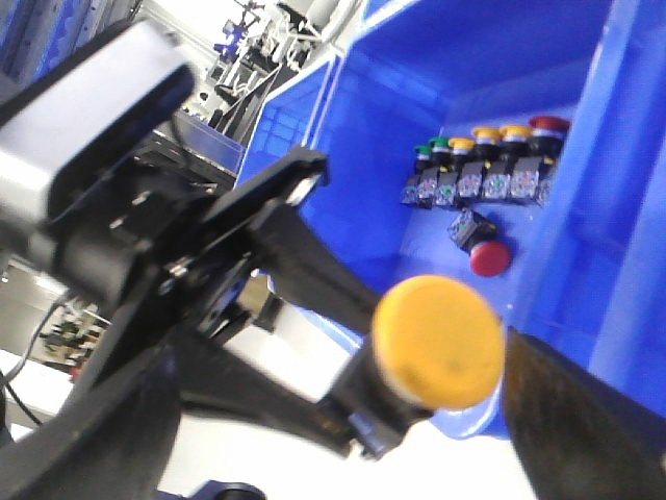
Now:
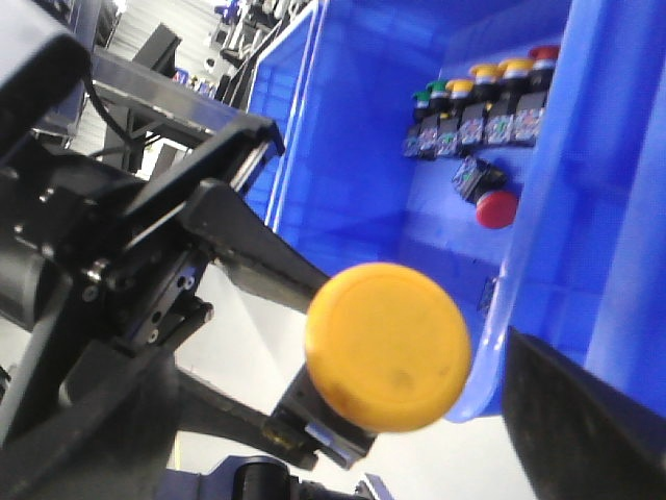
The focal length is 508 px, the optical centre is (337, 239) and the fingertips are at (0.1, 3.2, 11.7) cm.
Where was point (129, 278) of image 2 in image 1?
[207, 274]
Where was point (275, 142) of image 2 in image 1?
[324, 173]
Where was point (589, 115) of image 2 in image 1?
[595, 176]
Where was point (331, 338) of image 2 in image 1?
[400, 329]
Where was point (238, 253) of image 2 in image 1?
[297, 263]
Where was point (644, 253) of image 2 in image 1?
[639, 293]
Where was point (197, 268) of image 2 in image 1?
[245, 275]
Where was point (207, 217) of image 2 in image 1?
[271, 229]
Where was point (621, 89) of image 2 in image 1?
[625, 157]
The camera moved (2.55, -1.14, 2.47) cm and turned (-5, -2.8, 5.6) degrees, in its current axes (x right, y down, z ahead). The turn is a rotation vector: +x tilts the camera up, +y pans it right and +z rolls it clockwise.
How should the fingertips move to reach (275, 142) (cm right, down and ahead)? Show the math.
Match in image 1: (324, 173)
Lens distortion: small
Without the rotation = (324, 173) rotated by (5, 2.8, -5.6) degrees = (340, 128)
Shift in x = 340 - 275 = 65 px
Pixels from centre = 340 - 337 = 3 px
Depth = (focal length · move right - pixels from centre · move ahead) / shift = (508 · 2.55 - 3 · 2.47) / 65 = (1295.4 - 7.41) / 65 = 1287.99 / 65 = 19.8 cm
Right of the camera = (x - centre x) · depth / focal length = (275 - 337) · 19.8 / 508 = -2.4 cm
Down from the camera = (y - centre y) · depth / focal length = (142 - 239) · 19.8 / 508 = -3.8 cm
From the fingertips = (right, down, depth) - fingertips = (-2.4, -3.8, 19.8) - (0.1, 3.2, 11.7) = (-2.5, -7.0, 8.1) cm
Would the fingertips close on that exact spot? no
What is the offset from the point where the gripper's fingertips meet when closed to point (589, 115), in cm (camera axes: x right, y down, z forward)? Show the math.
Match in image 1: (595, 176)
Lens distortion: small
Without the rotation = (595, 176) rotated by (5, 2.8, -5.6) degrees = (622, 101)
Shift in x = 622 - 589 = 33 px
Pixels from centre = 622 - 337 = 285 px
Depth = (focal length · move right - pixels from centre · move ahead) / shift = (508 · 2.55 - 285 · 2.47) / 33 = (1295.4 - 703.95) / 33 = 591.45 / 33 = 17.9 cm
Right of the camera = (x - centre x) · depth / focal length = (589 - 337) · 17.9 / 508 = 8.9 cm
Down from the camera = (y - centre y) · depth / focal length = (115 - 239) · 17.9 / 508 = -4.4 cm
From the fingertips = (right, down, depth) - fingertips = (8.9, -4.4, 17.9) - (0.1, 3.2, 11.7) = (8.8, -7.6, 6.2) cm
Would the fingertips close on that exact spot? no
